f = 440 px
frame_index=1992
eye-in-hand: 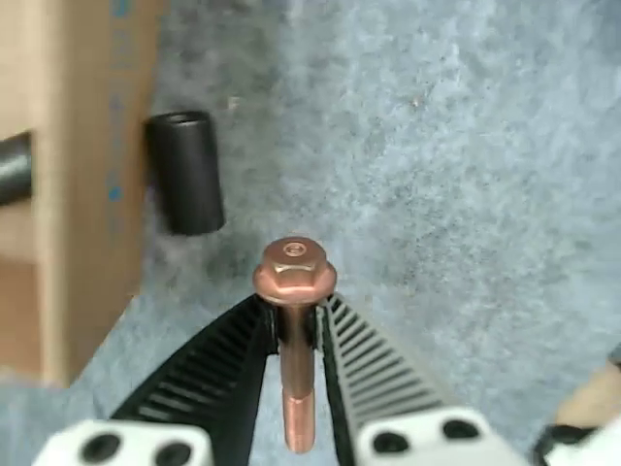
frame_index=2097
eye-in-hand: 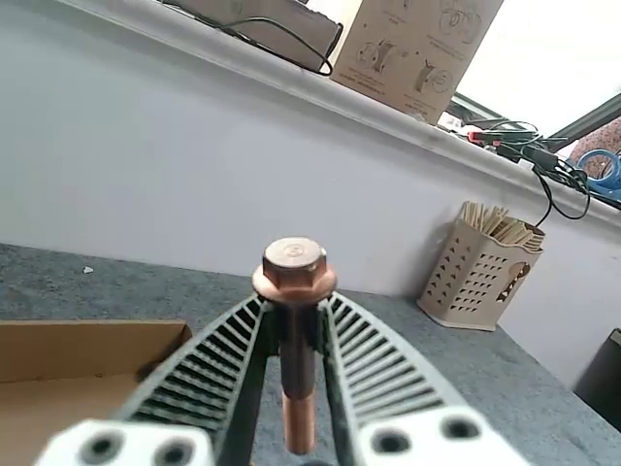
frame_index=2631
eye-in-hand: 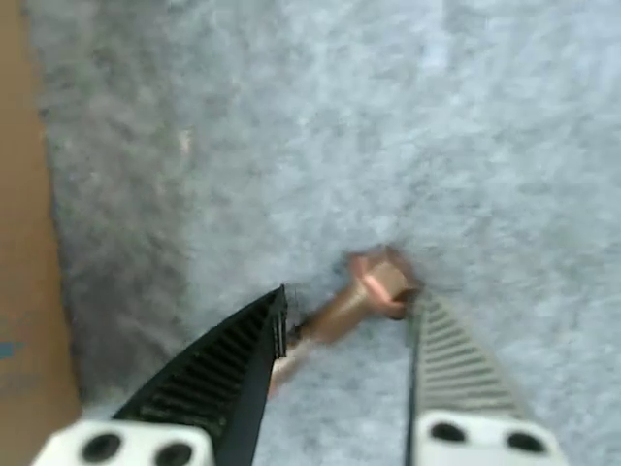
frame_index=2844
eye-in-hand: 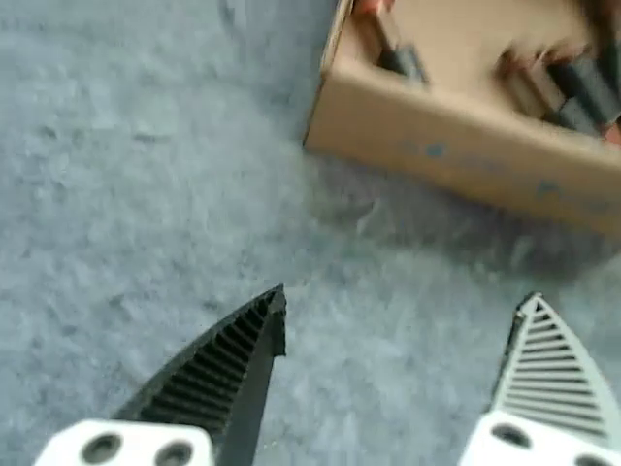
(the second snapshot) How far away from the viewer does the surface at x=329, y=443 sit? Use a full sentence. Relative to the camera, the surface at x=329, y=443 sits at a depth of 0.369 m.
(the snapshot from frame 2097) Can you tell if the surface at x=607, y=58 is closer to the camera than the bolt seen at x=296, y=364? no
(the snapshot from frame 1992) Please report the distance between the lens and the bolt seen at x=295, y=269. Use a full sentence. The distance between the lens and the bolt seen at x=295, y=269 is 0.110 m.
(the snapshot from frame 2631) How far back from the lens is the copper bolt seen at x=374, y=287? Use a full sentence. The image puts the copper bolt seen at x=374, y=287 at a depth of 0.113 m.
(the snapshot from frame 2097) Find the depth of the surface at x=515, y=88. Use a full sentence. The distance from the camera to the surface at x=515, y=88 is 1.196 m.
